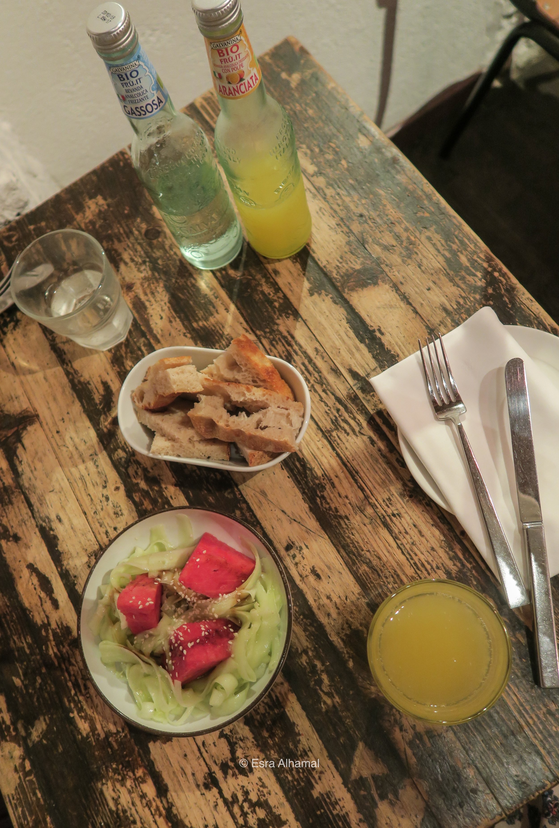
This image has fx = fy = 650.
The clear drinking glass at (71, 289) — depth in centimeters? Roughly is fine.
54cm
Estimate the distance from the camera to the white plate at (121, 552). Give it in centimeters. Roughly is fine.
44cm
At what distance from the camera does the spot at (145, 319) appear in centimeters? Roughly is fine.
54cm
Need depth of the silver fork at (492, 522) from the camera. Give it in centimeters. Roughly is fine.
43cm
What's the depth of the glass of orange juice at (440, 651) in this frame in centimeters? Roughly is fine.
41cm
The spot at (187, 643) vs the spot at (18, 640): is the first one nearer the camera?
Yes
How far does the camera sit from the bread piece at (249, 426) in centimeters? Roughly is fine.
43cm
